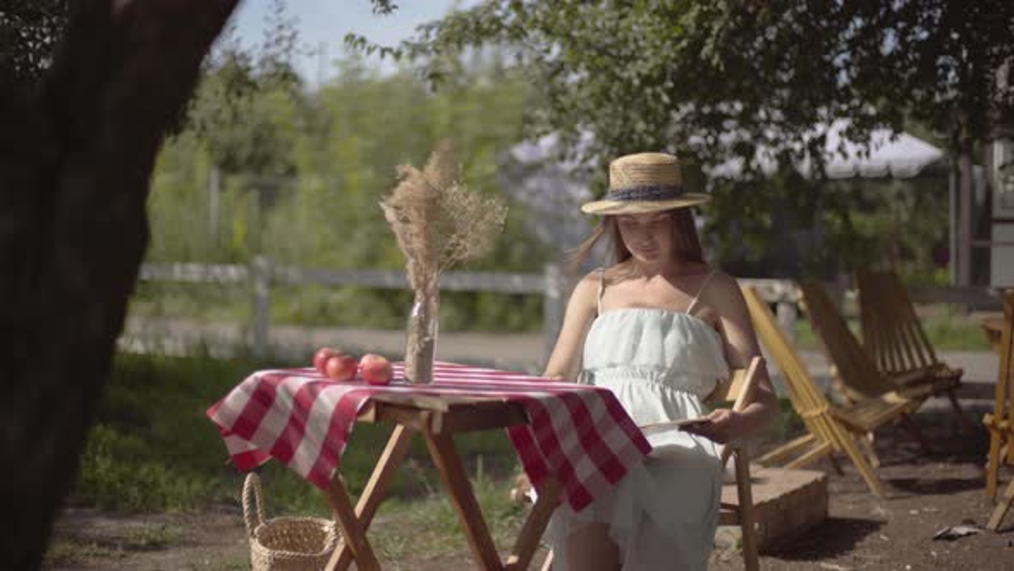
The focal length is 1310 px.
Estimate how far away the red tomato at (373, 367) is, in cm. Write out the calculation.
Endpoints: (358, 369), (393, 369)
True size ≈ 9.1 cm
Size in pixels = 393 - 358 = 35 px
Distance = focal length · true size / size in pixels = 1310 · 9.1 / 35 = 340.6 cm
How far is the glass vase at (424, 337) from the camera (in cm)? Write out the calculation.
Endpoints: (431, 281), (422, 384)
True size ≈ 28.2 cm
Size in pixels = √((431 - 422)² + (384 - 281)²) = 103 px
Distance = focal length · true size / size in pixels = 1310 · 28.2 / 103 = 358.7 cm
